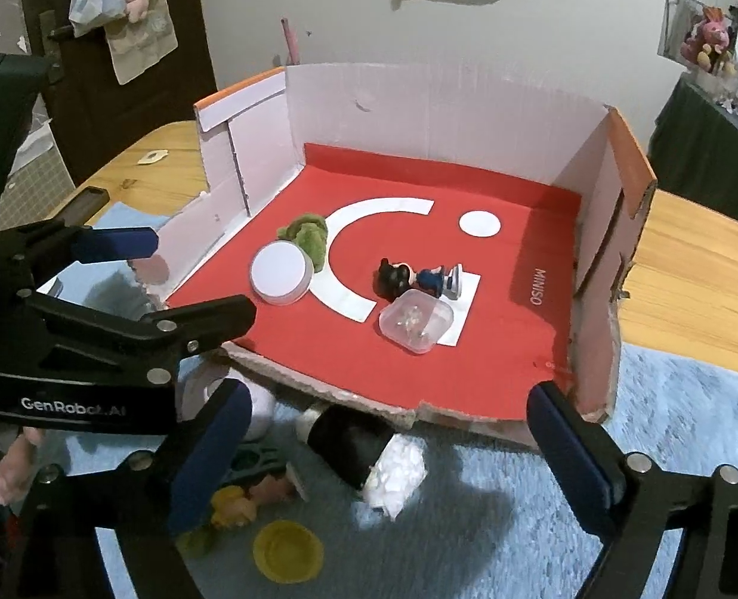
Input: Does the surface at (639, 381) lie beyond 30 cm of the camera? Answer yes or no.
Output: no
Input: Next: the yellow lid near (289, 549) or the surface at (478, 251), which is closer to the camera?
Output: The yellow lid near (289, 549), it seems.
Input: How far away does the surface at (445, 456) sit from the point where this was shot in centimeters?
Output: Somewhere near 16.4 cm.
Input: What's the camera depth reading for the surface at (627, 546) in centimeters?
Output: It's about 4.1 cm away.
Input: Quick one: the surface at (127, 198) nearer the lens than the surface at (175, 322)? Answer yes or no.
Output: no
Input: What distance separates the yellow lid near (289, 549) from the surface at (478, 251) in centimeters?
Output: ~22.1 cm
